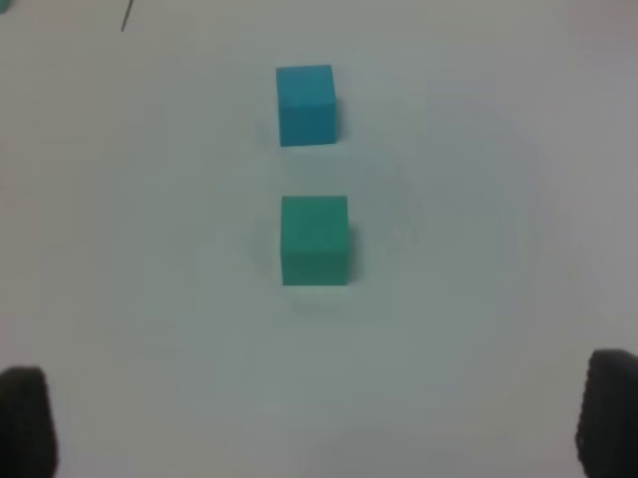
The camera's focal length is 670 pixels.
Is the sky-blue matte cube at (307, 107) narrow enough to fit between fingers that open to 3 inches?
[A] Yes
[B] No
[A] Yes

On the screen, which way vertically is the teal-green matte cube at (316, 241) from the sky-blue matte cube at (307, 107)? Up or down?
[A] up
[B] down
[B] down

